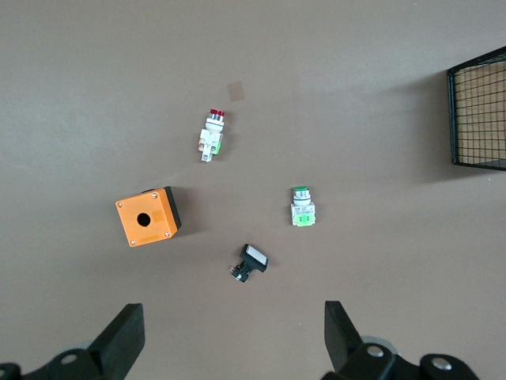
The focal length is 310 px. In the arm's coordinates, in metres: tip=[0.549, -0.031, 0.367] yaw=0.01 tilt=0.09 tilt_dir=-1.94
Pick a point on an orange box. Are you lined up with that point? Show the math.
Orange box: pixel (148, 214)
Where the gripper would land: (256, 192)
Gap right in the picture ≈ -0.164 m
Gap up in the picture ≈ -0.018 m
Picture right, in the arm's axes = (cos(yaw), sin(yaw)) = (cos(0.01), sin(0.01)) = (1.000, 0.010)
Picture up, in the arm's axes = (-sin(yaw), cos(yaw)) = (-0.010, 1.000)
Move = gap right * picture right + gap up * picture up = -0.164 * (1.000, 0.010) + (-0.018) * (-0.010, 1.000) = (-0.164, -0.020) m
New position = tip + move = (0.549, -0.031) + (-0.164, -0.020) = (0.385, -0.051) m
Length of the move = sqrt((-0.164)^2 + (-0.020)^2) = 0.165 m
Lined up (within 0.02 m)? 0.165 >= 0.02, so no
